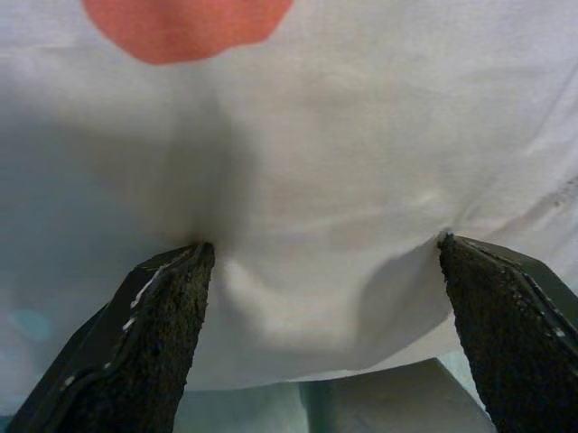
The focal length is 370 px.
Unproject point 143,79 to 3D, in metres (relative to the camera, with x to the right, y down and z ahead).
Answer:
(-0.032, -0.028, 0.073)

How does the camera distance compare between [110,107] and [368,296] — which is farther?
[368,296]

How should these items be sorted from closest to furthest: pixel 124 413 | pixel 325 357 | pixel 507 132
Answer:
pixel 124 413 → pixel 507 132 → pixel 325 357

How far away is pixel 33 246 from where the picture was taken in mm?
86

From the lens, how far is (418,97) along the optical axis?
0.079 metres

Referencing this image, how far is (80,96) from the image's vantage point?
0.070 meters

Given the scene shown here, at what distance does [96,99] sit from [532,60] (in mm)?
94

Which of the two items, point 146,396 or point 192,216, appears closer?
point 146,396

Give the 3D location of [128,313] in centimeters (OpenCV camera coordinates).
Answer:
(-3.1, 1.7, 6.6)

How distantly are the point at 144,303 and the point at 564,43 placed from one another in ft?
0.345

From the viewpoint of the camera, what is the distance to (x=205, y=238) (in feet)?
0.316

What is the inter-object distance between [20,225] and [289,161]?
6.4 centimetres

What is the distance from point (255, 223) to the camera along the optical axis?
9.5 centimetres

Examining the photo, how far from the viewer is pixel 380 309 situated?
121 mm

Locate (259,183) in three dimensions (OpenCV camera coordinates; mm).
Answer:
(-10, -8, 89)

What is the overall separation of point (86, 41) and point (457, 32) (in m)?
0.073

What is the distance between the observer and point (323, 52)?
0.072 meters

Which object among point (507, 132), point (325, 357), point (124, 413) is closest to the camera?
point (124, 413)

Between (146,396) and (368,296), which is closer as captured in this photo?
(146,396)

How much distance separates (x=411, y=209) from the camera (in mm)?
97

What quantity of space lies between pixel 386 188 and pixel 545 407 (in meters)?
0.053

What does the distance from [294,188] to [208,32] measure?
0.039 metres

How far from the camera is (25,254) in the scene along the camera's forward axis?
8.7 centimetres
